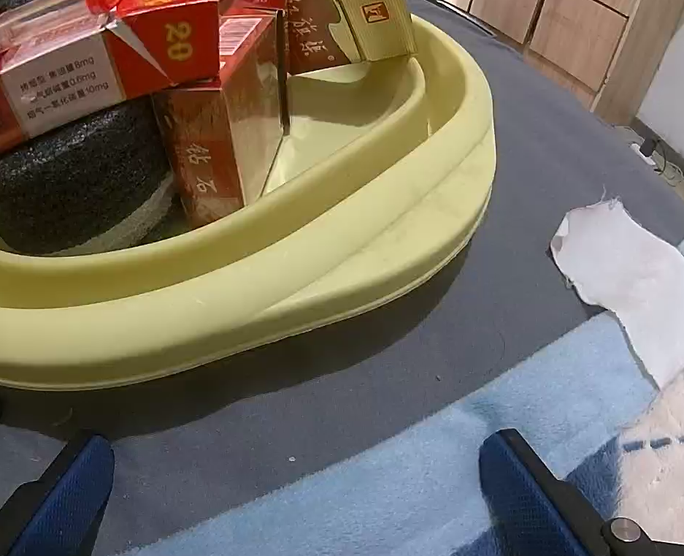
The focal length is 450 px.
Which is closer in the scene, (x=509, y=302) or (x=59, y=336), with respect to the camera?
(x=59, y=336)

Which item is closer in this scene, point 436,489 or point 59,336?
point 59,336

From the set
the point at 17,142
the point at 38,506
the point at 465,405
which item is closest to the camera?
the point at 38,506

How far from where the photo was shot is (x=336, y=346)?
0.145m

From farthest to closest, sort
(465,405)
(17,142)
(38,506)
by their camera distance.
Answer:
(465,405), (17,142), (38,506)

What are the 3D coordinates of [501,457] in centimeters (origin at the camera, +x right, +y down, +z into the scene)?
(4.3, 4.6, 10.6)

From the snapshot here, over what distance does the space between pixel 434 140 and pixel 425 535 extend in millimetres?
116

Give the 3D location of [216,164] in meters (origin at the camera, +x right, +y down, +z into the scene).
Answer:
(-0.036, -0.034, 0.126)

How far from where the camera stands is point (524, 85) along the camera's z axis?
30.9 centimetres

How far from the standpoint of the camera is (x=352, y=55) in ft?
0.580

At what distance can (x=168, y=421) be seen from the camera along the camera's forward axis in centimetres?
11.7

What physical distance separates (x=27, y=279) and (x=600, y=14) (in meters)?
1.745

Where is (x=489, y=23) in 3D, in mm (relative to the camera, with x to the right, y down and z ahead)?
(642, -1055, 1598)

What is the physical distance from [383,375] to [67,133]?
0.118 meters

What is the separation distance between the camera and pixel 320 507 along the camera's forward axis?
10.7 centimetres

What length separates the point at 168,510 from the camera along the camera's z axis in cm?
10.0

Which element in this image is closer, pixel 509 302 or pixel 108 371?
pixel 108 371

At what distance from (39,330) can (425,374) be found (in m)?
0.114

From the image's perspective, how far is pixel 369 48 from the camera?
174 mm

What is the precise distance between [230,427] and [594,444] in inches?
4.80

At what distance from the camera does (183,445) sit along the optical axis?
114 mm

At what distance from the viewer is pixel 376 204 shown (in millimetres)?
118

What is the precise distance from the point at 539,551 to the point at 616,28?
169.5cm
